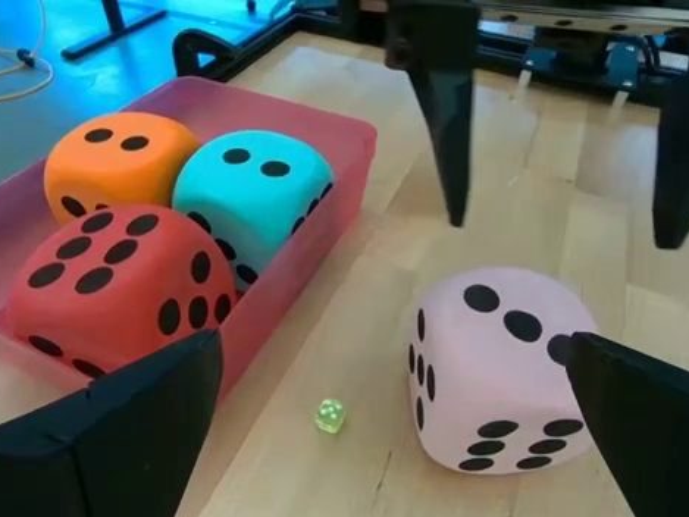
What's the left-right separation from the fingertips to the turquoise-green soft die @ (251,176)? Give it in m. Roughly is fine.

Around 0.07m left.

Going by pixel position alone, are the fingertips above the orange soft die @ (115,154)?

No.

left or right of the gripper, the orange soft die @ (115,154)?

Looks like left.

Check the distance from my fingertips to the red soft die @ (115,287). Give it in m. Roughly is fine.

0.14m from the fingertips.

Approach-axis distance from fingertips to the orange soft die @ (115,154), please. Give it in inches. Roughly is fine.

That'd be 7in.

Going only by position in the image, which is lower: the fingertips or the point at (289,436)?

The point at (289,436) is lower in the image.

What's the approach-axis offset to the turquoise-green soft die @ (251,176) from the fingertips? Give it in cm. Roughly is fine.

18cm or so.

